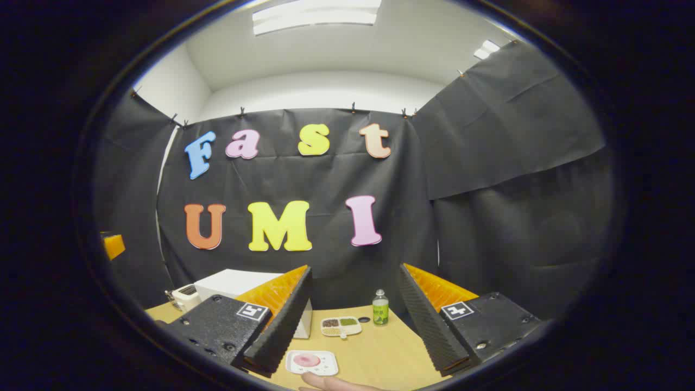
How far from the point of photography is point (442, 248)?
2.835 feet

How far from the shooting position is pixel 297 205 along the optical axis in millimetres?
883

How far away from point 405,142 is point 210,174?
4.149 feet

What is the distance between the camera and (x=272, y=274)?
654 millimetres

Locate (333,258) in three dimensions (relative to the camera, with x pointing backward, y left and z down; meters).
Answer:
(-0.833, 0.083, 0.341)

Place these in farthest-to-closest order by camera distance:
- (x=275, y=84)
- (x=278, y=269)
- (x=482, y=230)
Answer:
(x=275, y=84) → (x=278, y=269) → (x=482, y=230)

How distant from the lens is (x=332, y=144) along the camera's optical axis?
0.991 meters

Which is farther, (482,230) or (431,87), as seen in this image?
(431,87)

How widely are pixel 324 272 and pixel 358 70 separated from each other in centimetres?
244.2

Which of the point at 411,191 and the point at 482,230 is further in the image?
the point at 411,191

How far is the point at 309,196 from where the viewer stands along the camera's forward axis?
90.8 centimetres

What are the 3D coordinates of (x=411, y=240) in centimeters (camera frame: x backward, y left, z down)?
(-92.3, -35.5, 27.1)

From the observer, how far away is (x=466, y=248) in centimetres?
68.9

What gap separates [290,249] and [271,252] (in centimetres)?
11.0

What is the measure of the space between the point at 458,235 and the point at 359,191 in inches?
23.93

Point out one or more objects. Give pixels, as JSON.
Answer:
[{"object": "black wall cloth", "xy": [516, 190]}]

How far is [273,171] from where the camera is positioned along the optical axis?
892 millimetres

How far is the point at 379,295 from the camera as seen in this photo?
533mm
